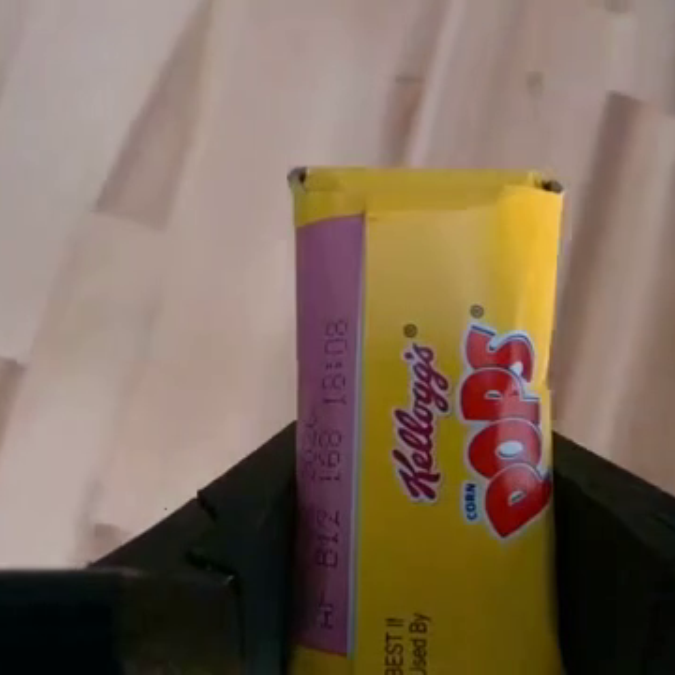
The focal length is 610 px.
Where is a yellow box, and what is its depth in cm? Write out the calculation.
Pixel: (428, 244)
Edges: (299, 421), (548, 421)
Apparent size = 548 - 299 = 249 px
Real size ≈ 3.2 cm
Depth = focal length * real size / apparent size = 610 * 3.2 / 249 = 7.8 cm
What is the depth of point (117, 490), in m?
0.258
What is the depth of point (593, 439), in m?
0.291
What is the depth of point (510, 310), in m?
0.076
